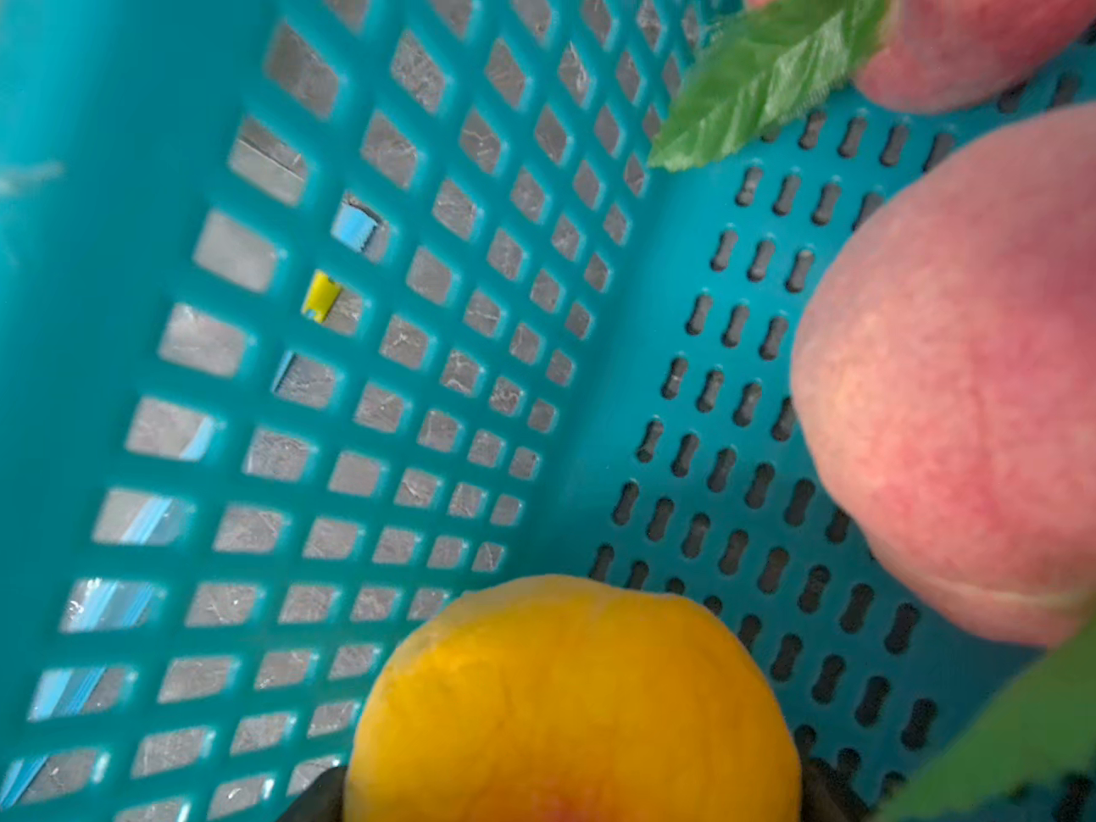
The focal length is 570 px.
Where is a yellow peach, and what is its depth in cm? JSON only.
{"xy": [565, 702], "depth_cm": 7.7}
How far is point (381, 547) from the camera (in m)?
0.108
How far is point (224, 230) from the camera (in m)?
0.069
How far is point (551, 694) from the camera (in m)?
0.077
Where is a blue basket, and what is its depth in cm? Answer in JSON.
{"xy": [36, 261], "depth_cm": 5.5}
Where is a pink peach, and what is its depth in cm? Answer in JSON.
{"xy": [1093, 350], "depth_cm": 5.5}
